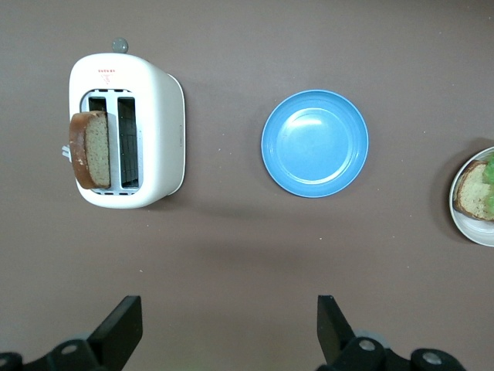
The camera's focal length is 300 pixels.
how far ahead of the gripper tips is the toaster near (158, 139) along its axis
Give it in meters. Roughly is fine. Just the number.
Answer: 0.28
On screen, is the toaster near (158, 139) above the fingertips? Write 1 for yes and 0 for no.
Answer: 1
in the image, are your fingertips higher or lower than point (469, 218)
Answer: lower
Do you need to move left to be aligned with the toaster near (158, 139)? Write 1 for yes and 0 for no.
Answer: 1
